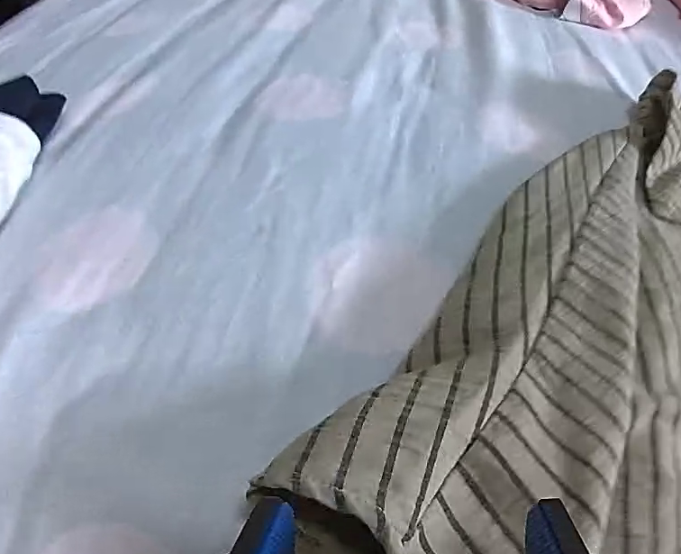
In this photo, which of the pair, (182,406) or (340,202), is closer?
(182,406)

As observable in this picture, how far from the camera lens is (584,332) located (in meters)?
0.22

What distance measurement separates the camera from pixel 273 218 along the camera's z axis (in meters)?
0.28

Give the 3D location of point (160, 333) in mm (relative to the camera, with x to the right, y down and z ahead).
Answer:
(-78, 22, 231)

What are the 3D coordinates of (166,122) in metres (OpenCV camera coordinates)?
(-0.120, -0.108, 0.360)

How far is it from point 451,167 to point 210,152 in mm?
146

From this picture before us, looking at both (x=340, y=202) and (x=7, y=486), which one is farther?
(x=340, y=202)

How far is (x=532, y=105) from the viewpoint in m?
0.39

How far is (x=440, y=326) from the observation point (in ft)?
0.74

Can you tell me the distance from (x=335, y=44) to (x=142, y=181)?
226 mm

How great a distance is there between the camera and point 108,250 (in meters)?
0.27

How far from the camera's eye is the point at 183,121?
0.36m

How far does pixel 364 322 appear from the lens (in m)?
0.23

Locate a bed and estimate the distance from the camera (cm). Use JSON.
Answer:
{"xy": [229, 188], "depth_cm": 30.4}

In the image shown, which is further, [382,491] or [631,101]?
[631,101]

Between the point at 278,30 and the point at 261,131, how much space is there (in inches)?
7.32

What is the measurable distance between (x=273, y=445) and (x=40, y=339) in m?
0.13

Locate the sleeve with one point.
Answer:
[409, 476]

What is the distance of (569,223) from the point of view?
0.27 meters
